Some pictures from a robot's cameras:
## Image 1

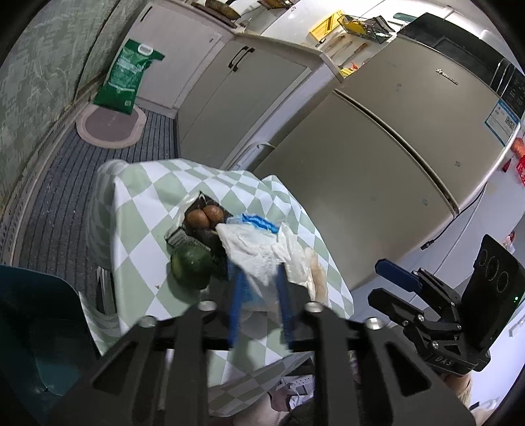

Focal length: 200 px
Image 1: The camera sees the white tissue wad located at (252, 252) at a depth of 4.9 in.
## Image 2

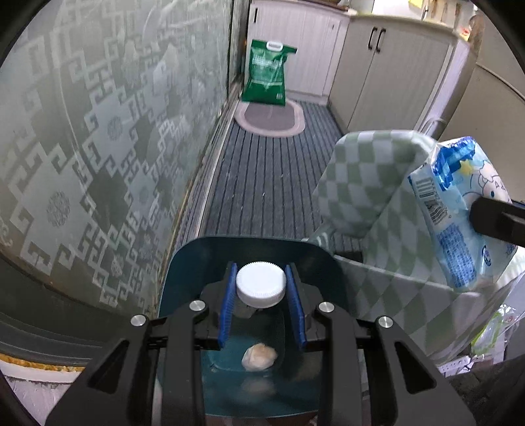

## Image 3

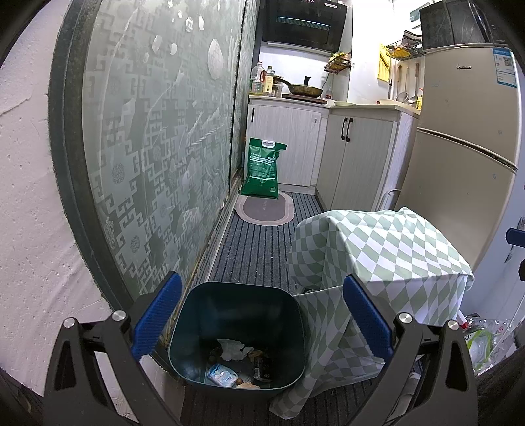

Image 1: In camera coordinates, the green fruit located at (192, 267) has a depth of 4.6 in.
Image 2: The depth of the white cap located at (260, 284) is 4.3 in.
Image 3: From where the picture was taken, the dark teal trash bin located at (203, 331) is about 17.3 in away.
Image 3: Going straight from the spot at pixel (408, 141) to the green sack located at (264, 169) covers 39.8 in.
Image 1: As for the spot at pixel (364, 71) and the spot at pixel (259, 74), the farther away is the spot at pixel (259, 74).
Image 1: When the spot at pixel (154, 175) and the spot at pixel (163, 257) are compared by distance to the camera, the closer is the spot at pixel (163, 257).
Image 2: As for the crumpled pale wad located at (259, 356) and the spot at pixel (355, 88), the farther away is the spot at pixel (355, 88).
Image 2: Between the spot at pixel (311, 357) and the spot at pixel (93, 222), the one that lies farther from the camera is the spot at pixel (311, 357).
